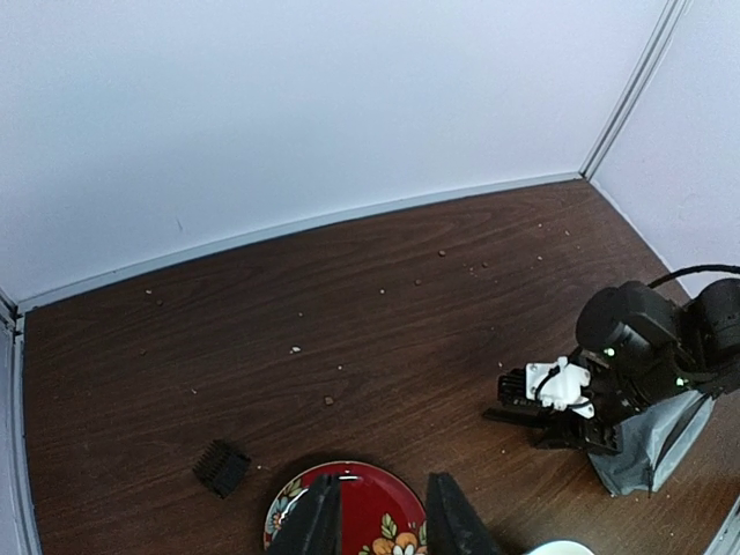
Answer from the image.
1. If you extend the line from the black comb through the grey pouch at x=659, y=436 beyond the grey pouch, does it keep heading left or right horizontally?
right
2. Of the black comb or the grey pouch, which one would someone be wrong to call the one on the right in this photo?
the black comb
